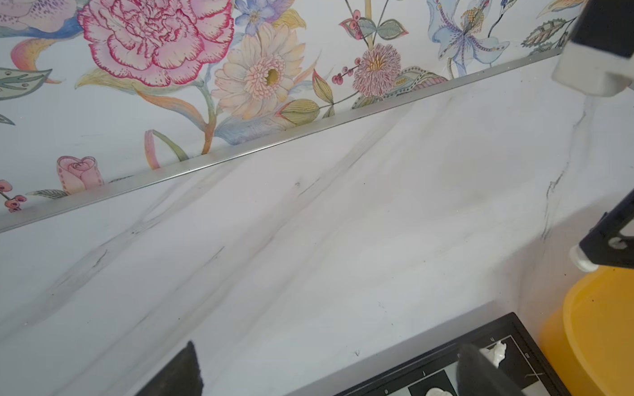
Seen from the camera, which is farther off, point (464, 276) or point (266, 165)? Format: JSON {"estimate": "point (266, 165)"}
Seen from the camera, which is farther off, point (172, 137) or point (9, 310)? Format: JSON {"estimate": "point (172, 137)"}
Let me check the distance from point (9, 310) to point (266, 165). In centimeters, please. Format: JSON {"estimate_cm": 30.2}
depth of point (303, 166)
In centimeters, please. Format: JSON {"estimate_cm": 42.1}
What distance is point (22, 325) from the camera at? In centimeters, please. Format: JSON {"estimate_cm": 31.3}
